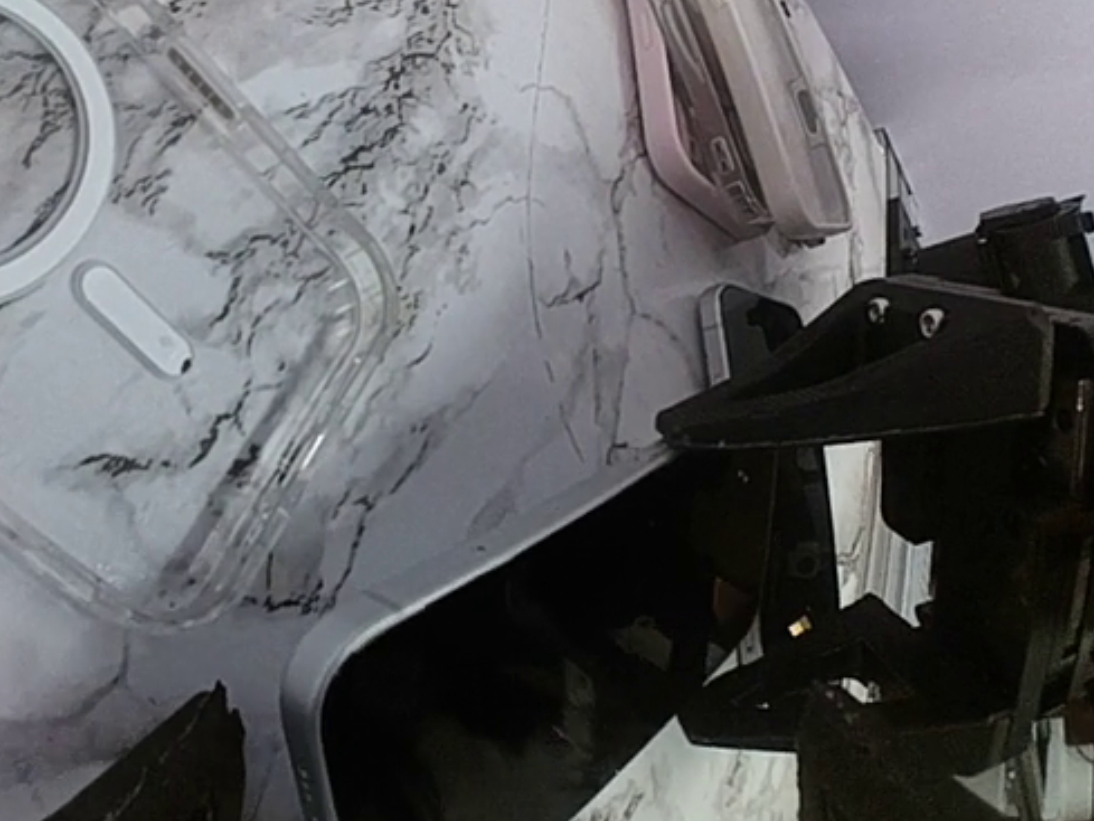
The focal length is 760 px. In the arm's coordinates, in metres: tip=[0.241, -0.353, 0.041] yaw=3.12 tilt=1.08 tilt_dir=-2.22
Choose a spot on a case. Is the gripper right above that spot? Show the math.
Case: pixel (72, 285)
Spot straight below the gripper: (422, 725)
Gap right in the picture ~ -0.057 m
Gap up in the picture ~ 0.061 m
Picture right, in the arm's axes = (cos(yaw), sin(yaw)) = (cos(3.12), sin(3.12)) = (-1.000, 0.022)
Picture up, in the arm's axes = (-sin(yaw), cos(yaw)) = (-0.022, -1.000)
Move = gap right * picture right + gap up * picture up = -0.057 * (-1.000, 0.022) + 0.061 * (-0.022, -1.000) = (0.056, -0.062) m
New position = tip + move = (0.241, -0.353) + (0.056, -0.062) = (0.297, -0.415) m
Length of the move = sqrt(0.056**2 + (-0.062)**2) = 0.084 m
Lined up (within 0.02 m)? 0.084 >= 0.02, so no
